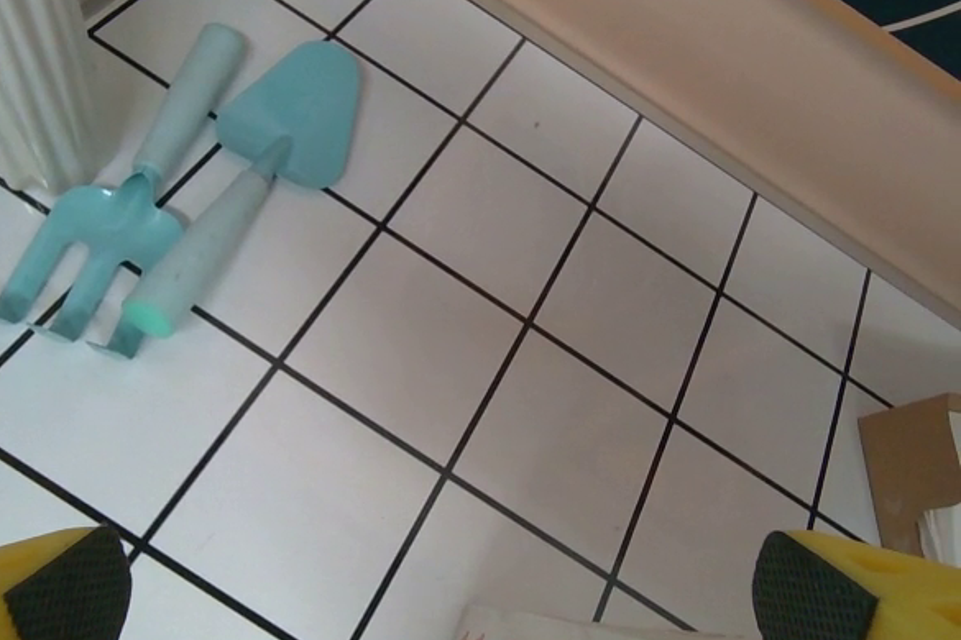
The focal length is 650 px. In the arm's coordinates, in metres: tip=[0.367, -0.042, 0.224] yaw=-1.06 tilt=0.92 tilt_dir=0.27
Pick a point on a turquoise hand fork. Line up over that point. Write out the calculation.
Turquoise hand fork: at (91, 222)
Where the gripper would land: (286, 596)
Error right in the image ≈ -0.111 m
Error up in the image ≈ 0.166 m
Image right, in the arm's axes = (cos(yaw), sin(yaw)) = (cos(-1.06), sin(-1.06)) = (0.489, -0.872)
Image up, in the arm's axes = (-sin(yaw), cos(yaw)) = (0.872, 0.489)
Move = error right × image right + error up × image up = -0.111 × (0.489, -0.872) + 0.166 × (0.872, 0.489) = (0.090, 0.178) m
Goal = tip + move = (0.367, -0.042) + (0.090, 0.178) = (0.457, 0.136) m
Distance to move = √(0.090² + 0.178²) = 0.199 m
Lined up before moving (within 0.02 m)? 0.199 ≥ 0.02, so no
